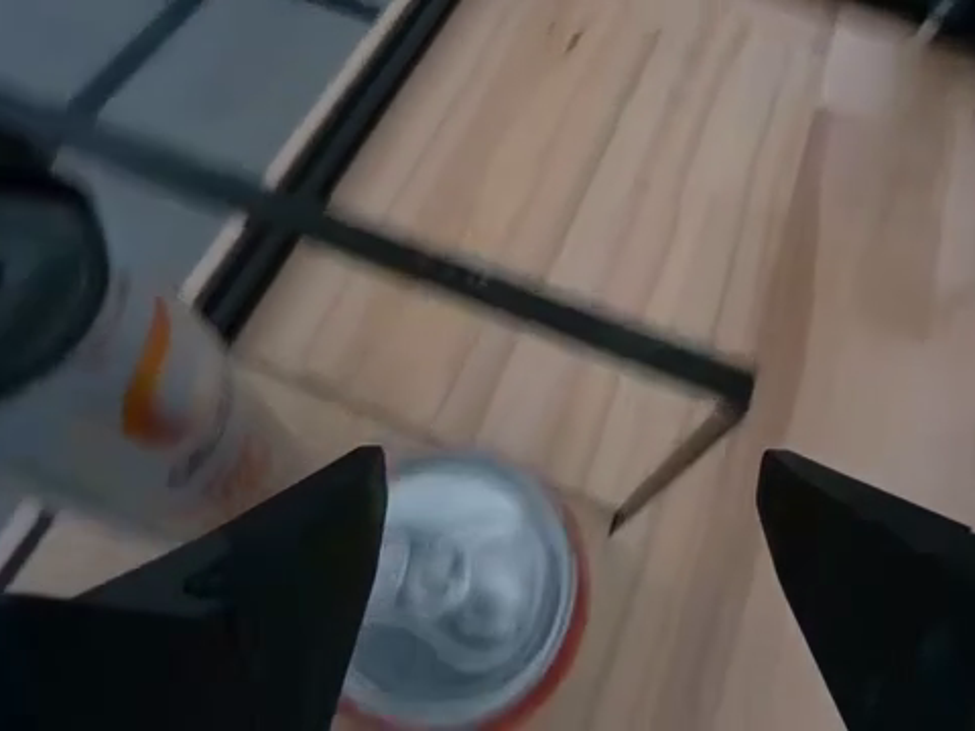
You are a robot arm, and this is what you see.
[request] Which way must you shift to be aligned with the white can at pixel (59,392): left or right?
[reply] left
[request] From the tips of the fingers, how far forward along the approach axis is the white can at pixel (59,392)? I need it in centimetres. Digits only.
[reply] 0.6
